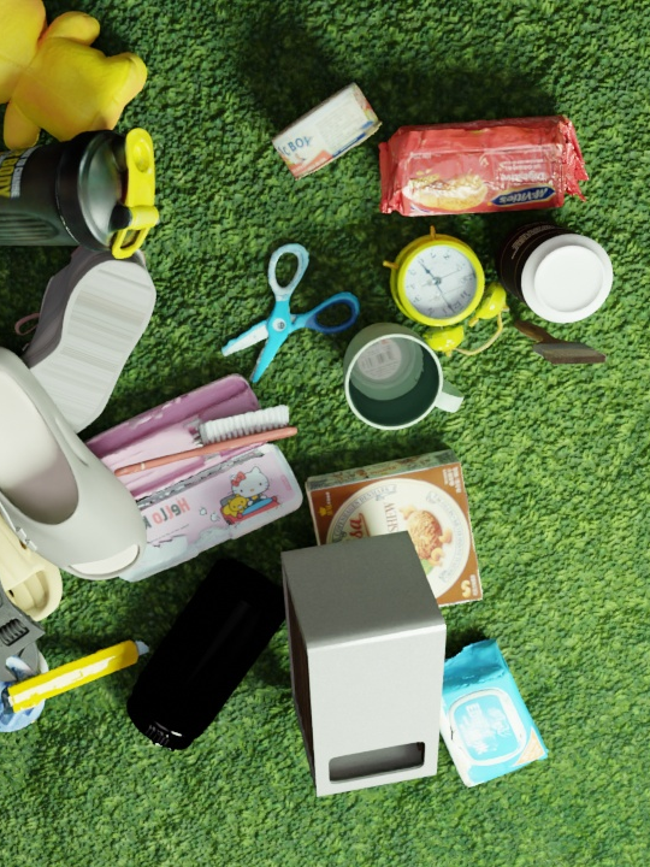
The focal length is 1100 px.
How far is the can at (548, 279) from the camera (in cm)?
93.6
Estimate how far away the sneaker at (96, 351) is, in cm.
100.8
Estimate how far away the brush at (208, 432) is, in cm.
100.9
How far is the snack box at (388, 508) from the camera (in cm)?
106.1
